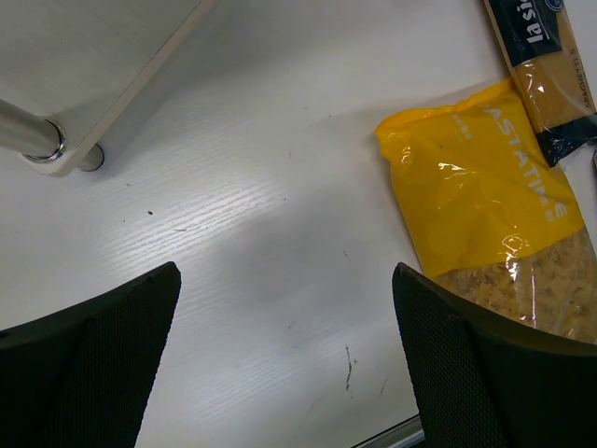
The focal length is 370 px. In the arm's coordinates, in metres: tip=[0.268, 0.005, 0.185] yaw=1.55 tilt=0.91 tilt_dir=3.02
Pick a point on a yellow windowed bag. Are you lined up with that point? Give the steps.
Yellow windowed bag: pixel (494, 219)
Spot straight below the gripper: (269, 250)
Error right in the image ≈ 0.172 m
Error up in the image ≈ 0.026 m
Image right, in the arm's axes = (cos(yaw), sin(yaw)) = (cos(1.55), sin(1.55)) = (0.021, 1.000)
Image up, in the arm's axes = (-sin(yaw), cos(yaw)) = (-1.000, 0.021)
Move = error right × image right + error up × image up = 0.172 × (0.021, 1.000) + 0.026 × (-1.000, 0.021) = (-0.022, 0.173) m
New position = tip + move = (0.268, 0.005) + (-0.022, 0.173) = (0.246, 0.178) m
Distance to move = √((-0.022)² + 0.173²) = 0.174 m
Lined up (within 0.02 m)? 0.174 ≥ 0.02, so no
